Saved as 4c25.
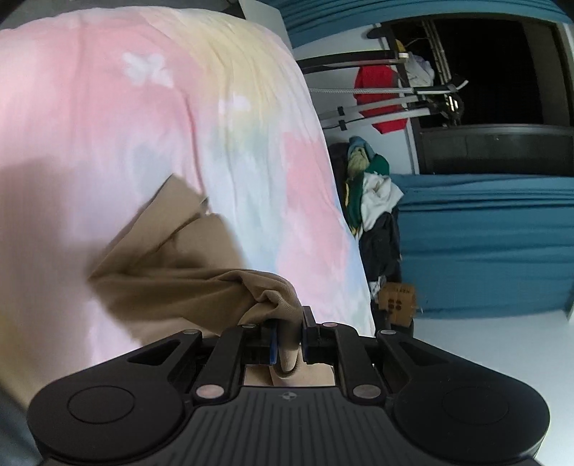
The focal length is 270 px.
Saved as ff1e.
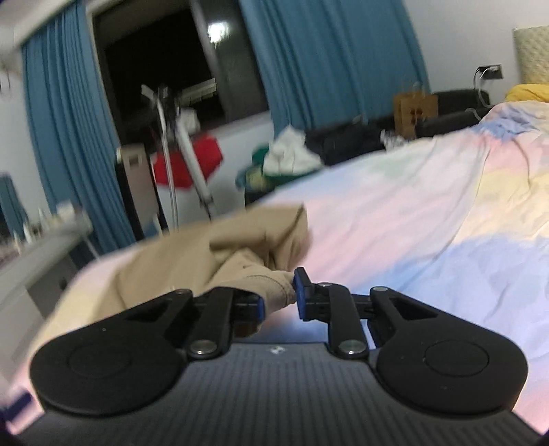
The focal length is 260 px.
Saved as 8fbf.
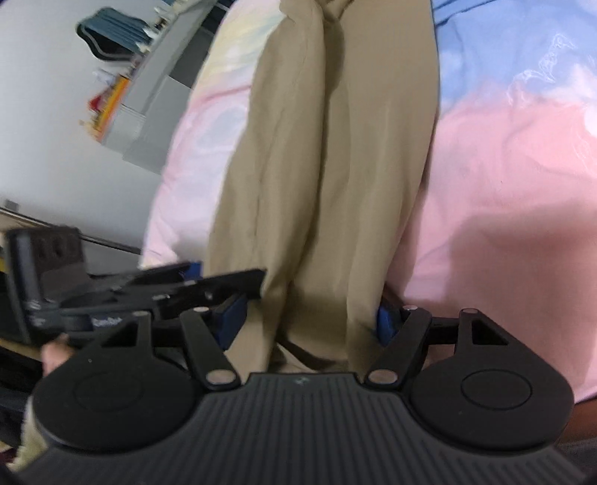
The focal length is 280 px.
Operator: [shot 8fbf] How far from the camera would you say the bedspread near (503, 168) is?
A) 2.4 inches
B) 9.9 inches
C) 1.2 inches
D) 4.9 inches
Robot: D) 4.9 inches
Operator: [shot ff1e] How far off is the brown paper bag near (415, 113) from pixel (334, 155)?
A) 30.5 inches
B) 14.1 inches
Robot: A) 30.5 inches
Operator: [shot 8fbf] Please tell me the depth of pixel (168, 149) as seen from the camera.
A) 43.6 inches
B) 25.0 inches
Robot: A) 43.6 inches
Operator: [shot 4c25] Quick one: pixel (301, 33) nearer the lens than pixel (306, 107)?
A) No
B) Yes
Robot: A) No
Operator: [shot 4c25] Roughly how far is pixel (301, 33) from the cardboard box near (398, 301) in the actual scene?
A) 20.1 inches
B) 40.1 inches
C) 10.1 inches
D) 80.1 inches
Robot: D) 80.1 inches
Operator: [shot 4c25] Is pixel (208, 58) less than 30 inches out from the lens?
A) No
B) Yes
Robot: B) Yes
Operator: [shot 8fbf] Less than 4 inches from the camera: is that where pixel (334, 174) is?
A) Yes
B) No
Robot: B) No
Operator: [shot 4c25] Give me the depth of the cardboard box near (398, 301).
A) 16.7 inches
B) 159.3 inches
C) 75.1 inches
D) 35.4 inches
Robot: C) 75.1 inches
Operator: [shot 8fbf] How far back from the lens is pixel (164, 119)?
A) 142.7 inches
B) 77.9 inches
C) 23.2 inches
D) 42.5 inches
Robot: D) 42.5 inches
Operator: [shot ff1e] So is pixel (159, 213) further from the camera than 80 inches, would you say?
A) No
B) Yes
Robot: A) No
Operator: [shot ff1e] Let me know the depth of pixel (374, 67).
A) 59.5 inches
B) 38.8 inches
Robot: A) 59.5 inches
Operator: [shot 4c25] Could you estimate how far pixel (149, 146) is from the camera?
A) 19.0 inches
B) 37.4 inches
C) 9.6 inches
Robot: C) 9.6 inches
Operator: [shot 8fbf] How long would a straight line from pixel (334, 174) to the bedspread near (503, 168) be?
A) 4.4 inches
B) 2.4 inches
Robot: A) 4.4 inches
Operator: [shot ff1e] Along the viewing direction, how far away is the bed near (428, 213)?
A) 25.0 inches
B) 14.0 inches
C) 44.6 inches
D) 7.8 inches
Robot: B) 14.0 inches
